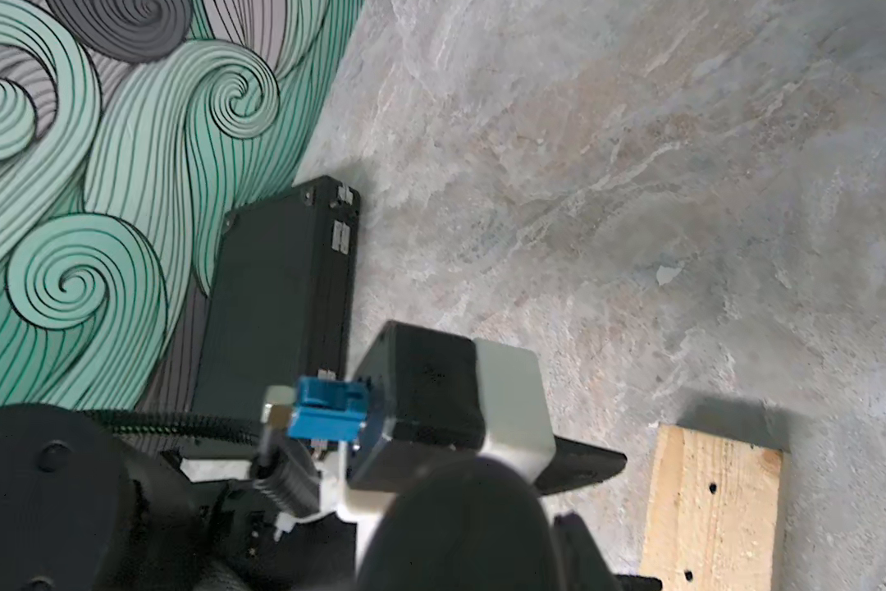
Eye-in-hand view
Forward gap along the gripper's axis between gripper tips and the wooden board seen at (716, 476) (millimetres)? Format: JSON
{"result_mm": 193}

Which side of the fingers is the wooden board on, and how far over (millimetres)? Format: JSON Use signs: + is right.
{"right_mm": 154}

